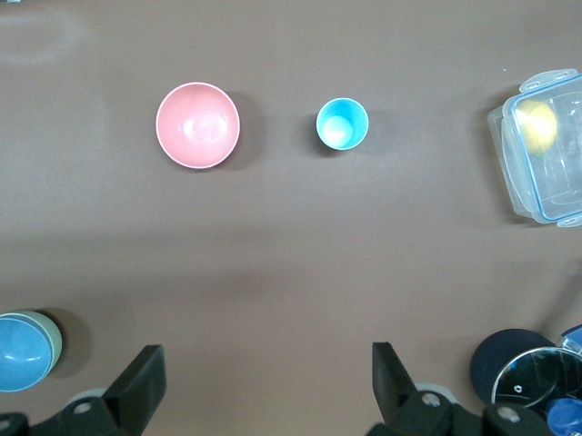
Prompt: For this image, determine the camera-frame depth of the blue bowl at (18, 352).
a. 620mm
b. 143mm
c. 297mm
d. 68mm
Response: a. 620mm

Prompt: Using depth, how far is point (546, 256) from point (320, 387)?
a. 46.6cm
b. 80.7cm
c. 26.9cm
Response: a. 46.6cm

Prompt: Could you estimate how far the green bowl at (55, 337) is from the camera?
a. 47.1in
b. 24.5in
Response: b. 24.5in

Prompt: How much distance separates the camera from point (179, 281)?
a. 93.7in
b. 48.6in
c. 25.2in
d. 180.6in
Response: c. 25.2in

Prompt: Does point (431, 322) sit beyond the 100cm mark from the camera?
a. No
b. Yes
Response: a. No

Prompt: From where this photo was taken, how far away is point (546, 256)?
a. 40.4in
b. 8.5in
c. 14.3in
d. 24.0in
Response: d. 24.0in

